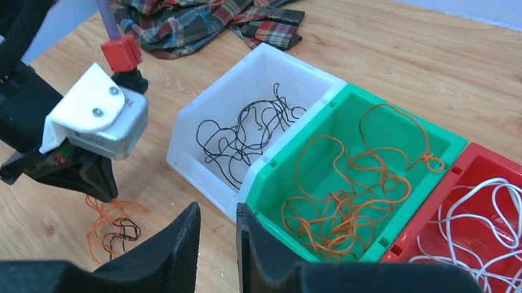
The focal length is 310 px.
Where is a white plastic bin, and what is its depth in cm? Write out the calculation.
Position in the image: (309, 87)
Edges: (193, 184), (294, 58)
Size in the image = √((294 − 193)² + (184 − 58)²) = 161 px
Real size ≈ 18.3 cm
Depth = focal length × real size ÷ size in the image = 310 × 18.3 ÷ 161 = 35.2 cm
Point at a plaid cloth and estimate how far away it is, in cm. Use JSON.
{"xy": [174, 25], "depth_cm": 52.1}
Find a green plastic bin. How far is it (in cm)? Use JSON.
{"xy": [392, 131], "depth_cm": 30.7}
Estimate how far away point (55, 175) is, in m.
0.285
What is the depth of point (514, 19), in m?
0.410
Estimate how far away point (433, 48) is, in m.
0.425
